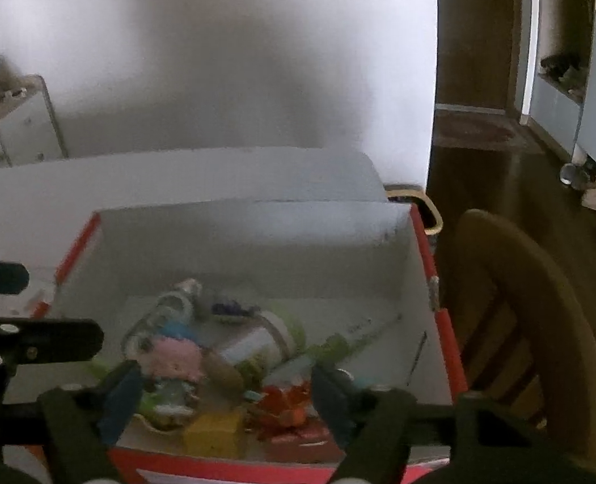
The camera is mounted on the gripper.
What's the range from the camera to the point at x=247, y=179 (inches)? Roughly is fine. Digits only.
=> 22
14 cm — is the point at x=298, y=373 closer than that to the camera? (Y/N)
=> N
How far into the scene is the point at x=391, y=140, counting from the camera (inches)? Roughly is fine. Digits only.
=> 51
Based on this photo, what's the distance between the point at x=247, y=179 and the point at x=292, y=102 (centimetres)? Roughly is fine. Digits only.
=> 74
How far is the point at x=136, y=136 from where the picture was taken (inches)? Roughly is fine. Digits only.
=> 50
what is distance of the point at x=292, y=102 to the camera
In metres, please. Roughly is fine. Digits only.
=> 1.22
